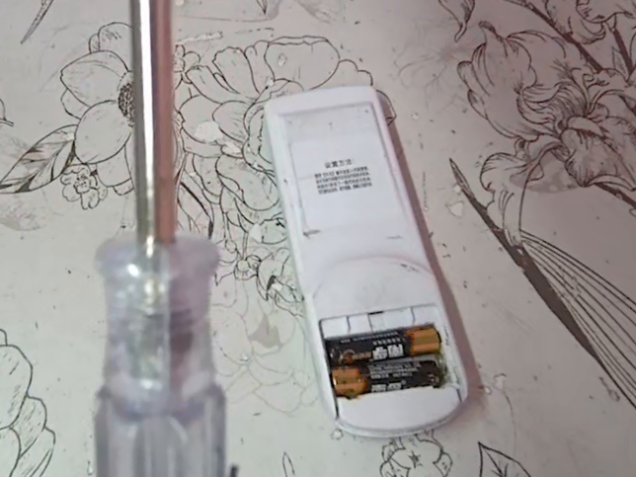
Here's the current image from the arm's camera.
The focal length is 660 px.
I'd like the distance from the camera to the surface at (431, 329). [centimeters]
Around 29.5 cm
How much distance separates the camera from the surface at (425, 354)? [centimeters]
Around 29.3 cm
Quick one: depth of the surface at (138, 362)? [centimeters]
Around 8.2 cm
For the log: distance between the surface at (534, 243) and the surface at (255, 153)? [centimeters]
Around 13.0 cm
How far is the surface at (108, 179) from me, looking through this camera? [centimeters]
Around 31.3 cm
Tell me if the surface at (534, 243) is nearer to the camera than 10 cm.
No
